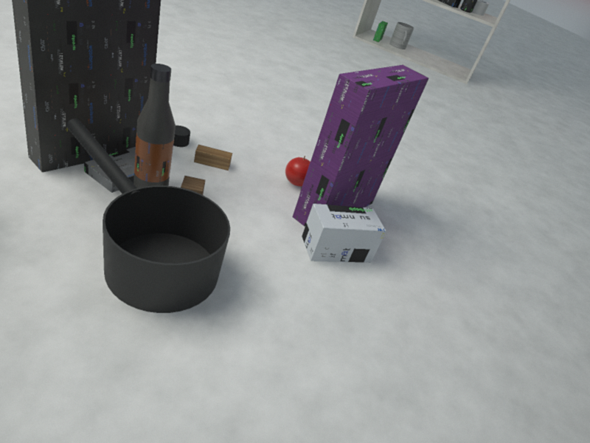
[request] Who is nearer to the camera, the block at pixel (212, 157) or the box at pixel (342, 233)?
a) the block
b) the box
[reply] b) the box
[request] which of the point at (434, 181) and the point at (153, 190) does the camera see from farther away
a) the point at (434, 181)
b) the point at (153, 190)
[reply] a) the point at (434, 181)
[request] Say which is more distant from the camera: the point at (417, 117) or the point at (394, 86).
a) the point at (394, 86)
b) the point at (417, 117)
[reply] b) the point at (417, 117)
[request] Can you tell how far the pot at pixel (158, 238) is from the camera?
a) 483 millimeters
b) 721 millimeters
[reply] b) 721 millimeters
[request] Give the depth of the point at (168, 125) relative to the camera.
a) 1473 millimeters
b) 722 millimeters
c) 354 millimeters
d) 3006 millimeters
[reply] b) 722 millimeters
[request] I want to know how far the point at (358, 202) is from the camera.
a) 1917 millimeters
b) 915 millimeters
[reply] b) 915 millimeters
